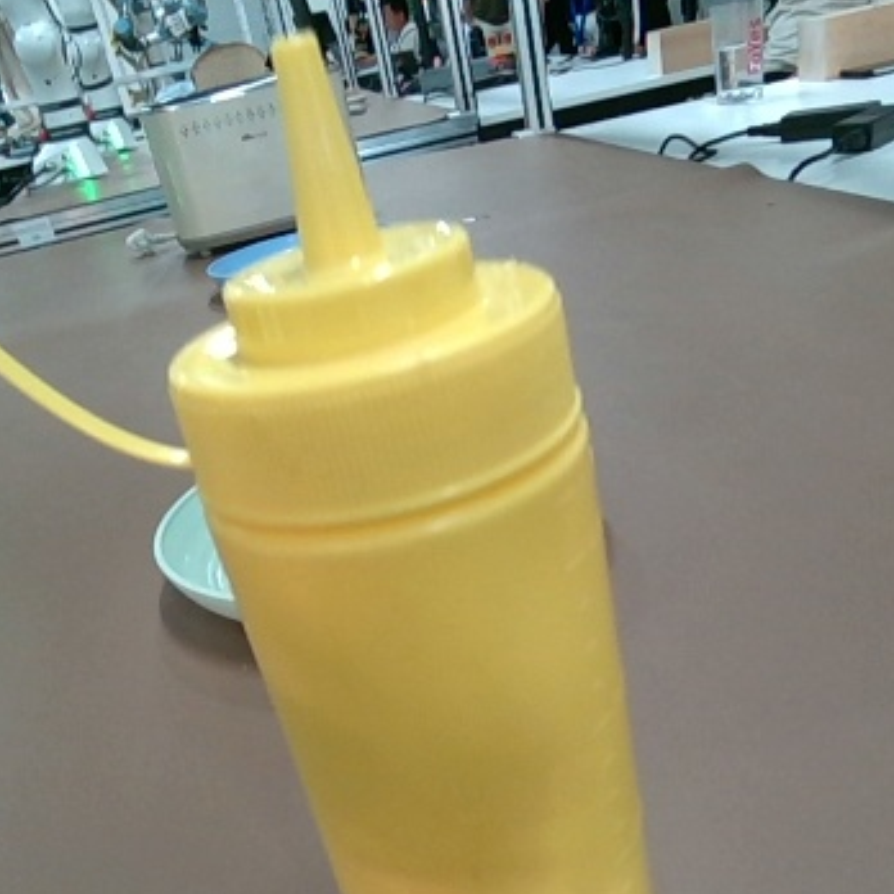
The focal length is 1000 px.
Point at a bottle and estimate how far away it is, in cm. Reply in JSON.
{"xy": [384, 425], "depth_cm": 12.9}
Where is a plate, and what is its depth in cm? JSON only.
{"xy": [183, 548], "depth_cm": 45.5}
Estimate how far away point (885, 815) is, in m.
0.260
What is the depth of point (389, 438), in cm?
13.0
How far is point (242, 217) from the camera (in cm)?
121.8
